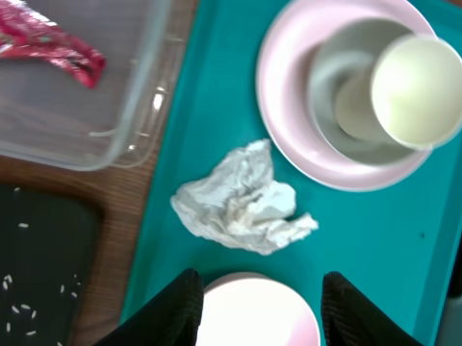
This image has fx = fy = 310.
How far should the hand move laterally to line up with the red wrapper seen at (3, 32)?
Should be 0.183 meters to the left.
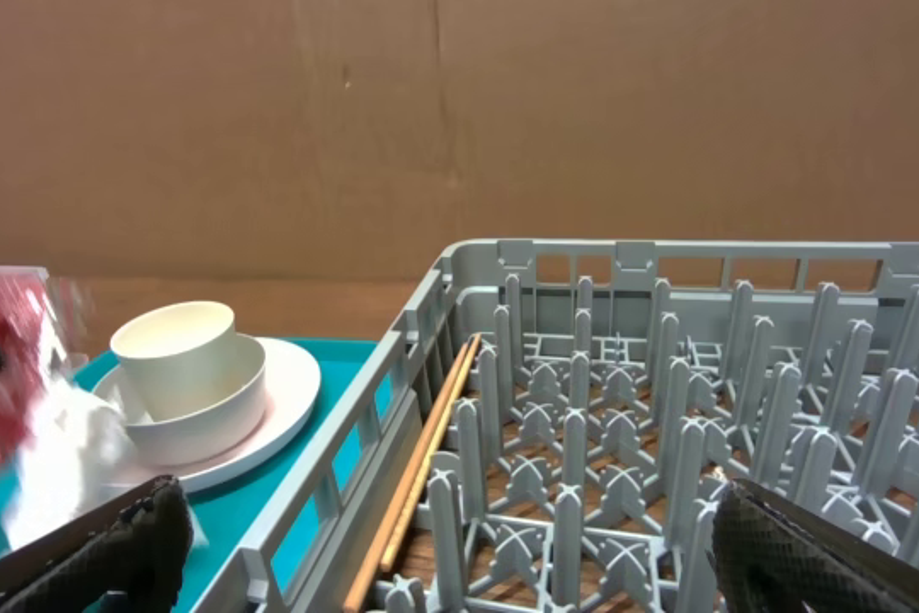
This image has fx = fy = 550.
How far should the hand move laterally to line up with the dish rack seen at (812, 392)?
Should be 0.246 meters to the right.
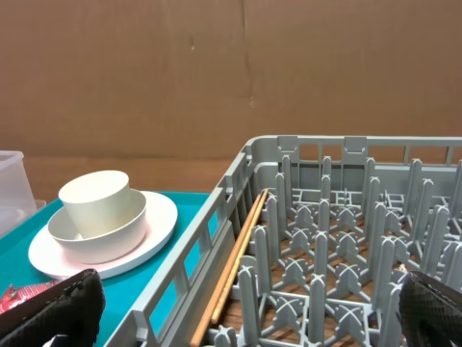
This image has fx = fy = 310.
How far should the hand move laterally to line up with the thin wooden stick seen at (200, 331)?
Should be 0.042 meters to the left.
